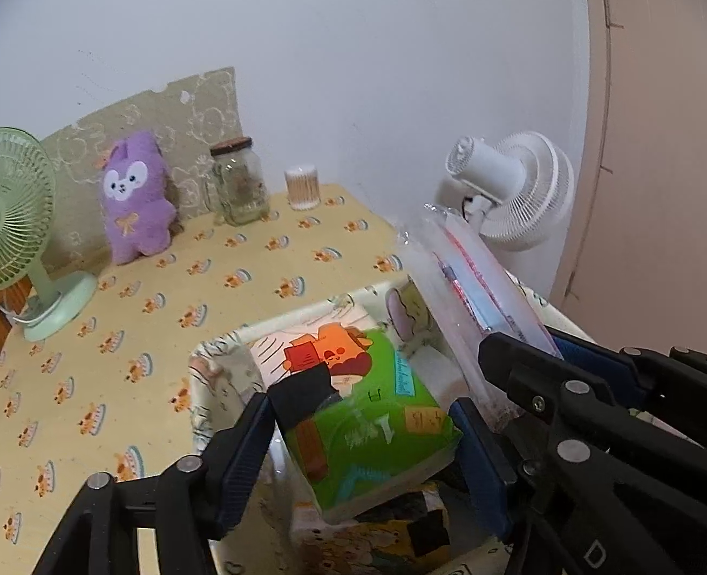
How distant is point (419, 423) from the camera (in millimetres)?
97

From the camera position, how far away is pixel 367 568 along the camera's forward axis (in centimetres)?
12.1

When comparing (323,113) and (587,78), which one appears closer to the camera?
(323,113)

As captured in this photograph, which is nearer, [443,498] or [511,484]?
[511,484]

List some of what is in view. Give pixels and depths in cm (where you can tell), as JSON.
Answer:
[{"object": "purple plush toy", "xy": [137, 201], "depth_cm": 45.6}, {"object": "cream cartoon-print storage box", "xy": [218, 368], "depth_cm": 16.5}, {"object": "glass jar", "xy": [239, 182]}, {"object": "cotton-swab tub", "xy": [303, 187], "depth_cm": 55.1}]

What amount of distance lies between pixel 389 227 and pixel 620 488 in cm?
46.8

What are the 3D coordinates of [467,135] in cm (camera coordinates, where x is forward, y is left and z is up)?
(75.7, -28.7, 39.6)

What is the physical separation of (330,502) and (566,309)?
4.617ft

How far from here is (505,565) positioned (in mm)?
68

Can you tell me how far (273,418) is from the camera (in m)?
0.108

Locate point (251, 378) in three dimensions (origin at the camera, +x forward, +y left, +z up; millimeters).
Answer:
(183, 60, -52)

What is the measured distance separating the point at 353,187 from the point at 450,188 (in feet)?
0.904

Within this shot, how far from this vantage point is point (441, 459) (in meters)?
0.095

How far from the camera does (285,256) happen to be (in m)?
0.439

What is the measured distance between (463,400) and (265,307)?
280 millimetres

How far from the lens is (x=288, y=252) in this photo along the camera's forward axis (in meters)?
0.447

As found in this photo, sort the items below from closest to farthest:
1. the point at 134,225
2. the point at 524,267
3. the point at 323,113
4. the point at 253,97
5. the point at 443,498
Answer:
the point at 443,498 → the point at 134,225 → the point at 253,97 → the point at 323,113 → the point at 524,267

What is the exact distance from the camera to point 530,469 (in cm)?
6.2
